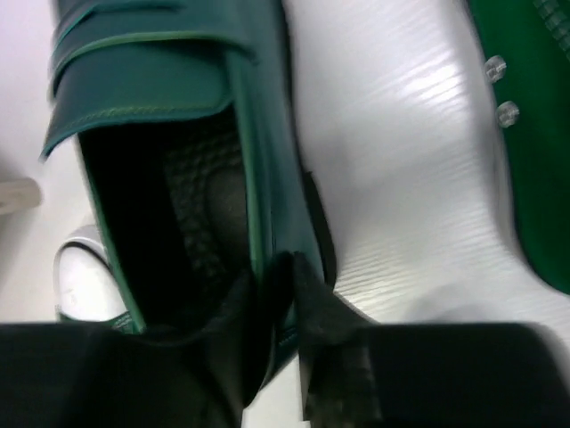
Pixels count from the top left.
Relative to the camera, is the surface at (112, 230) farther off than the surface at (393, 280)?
No

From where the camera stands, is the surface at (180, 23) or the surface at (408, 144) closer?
surface at (180, 23)

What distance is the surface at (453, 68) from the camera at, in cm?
16.8

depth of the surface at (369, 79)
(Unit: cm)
18.1

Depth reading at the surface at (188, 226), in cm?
18.0

